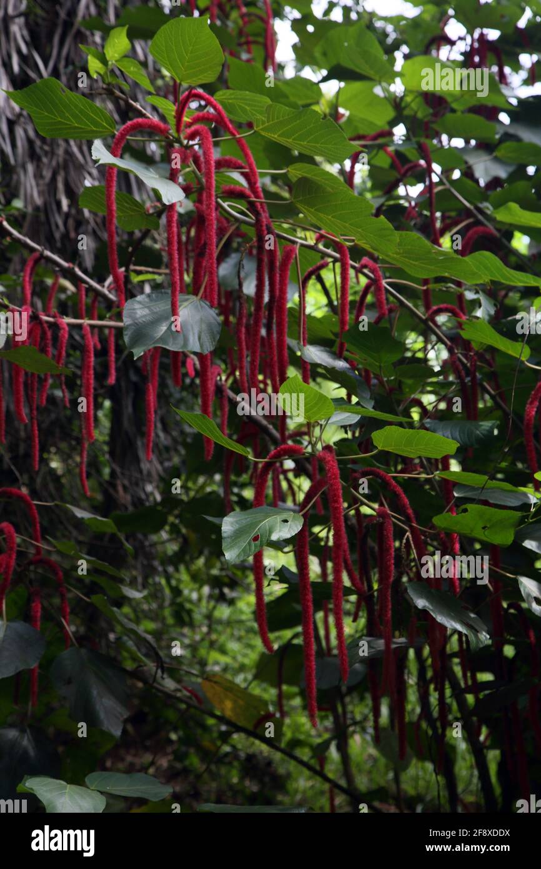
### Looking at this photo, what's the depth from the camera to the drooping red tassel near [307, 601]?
~1.43 m

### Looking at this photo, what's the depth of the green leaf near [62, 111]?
~1.52 m

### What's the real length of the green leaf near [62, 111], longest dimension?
~0.14 m

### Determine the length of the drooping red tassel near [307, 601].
~0.28 m

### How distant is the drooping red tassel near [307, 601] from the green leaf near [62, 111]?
~0.67 m

